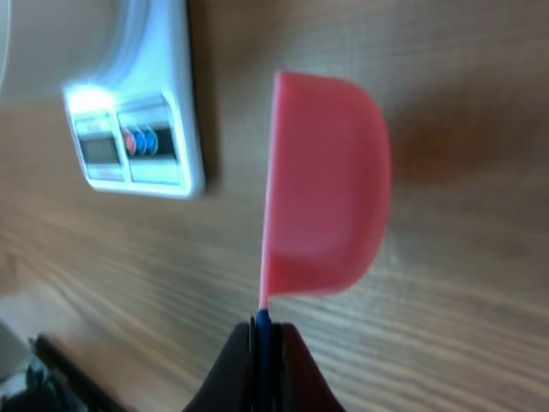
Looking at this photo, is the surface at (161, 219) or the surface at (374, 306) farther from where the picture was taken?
As for the surface at (161, 219) and the surface at (374, 306), the farther away is the surface at (161, 219).
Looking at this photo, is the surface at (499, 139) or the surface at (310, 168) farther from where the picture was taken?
As for the surface at (499, 139) and the surface at (310, 168), the farther away is the surface at (499, 139).
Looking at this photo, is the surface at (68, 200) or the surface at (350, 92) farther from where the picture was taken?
As for the surface at (68, 200) and the surface at (350, 92), the farther away is the surface at (68, 200).
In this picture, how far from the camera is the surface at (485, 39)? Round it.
Seen from the camera, the surface at (485, 39) lies at a depth of 0.13m.
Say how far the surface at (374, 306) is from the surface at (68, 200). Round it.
The surface at (374, 306) and the surface at (68, 200) are 0.36m apart.
